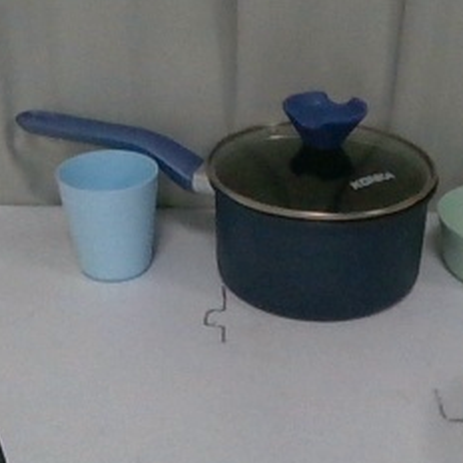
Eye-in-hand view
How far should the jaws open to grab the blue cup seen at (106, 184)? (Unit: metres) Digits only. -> 0.065
